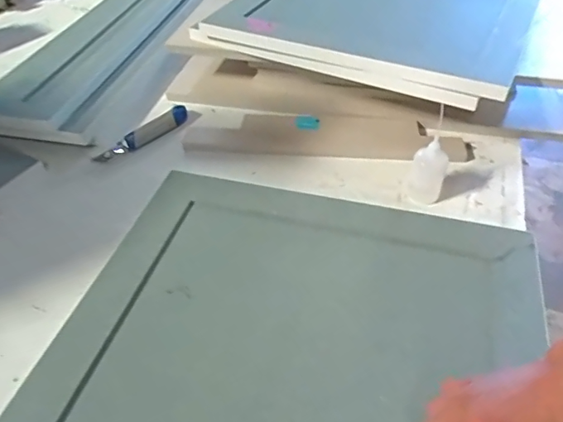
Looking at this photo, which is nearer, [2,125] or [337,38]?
[2,125]

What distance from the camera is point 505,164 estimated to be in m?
0.824

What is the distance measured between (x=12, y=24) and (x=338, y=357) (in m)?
1.144

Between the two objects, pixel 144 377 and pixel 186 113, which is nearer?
pixel 144 377

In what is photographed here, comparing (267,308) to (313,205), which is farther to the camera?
(313,205)

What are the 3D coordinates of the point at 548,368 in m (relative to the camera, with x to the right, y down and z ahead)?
(0.224, 0.132, 0.404)

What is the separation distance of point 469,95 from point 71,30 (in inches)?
32.48

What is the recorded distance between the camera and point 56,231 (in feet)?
2.434

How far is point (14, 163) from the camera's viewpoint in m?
0.780

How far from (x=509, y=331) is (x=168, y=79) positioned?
0.816 metres

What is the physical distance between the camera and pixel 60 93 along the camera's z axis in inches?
33.70

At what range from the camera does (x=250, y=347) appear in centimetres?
55.5

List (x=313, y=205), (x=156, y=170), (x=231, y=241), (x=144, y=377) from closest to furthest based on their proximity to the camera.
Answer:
(x=144, y=377), (x=231, y=241), (x=313, y=205), (x=156, y=170)

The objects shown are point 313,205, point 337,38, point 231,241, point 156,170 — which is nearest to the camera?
point 231,241

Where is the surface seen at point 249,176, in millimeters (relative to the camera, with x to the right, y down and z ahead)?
(-52, -57, 792)

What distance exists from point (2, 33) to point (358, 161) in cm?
89.5

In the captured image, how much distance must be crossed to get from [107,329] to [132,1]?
0.906 metres

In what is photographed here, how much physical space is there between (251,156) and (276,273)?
27.9 cm

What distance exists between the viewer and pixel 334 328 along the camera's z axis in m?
0.576

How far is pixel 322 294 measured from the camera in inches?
23.63

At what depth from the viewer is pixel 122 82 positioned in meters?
0.962

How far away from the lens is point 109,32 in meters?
1.044

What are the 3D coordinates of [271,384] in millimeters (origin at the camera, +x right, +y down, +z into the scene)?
(-11, 192, 532)
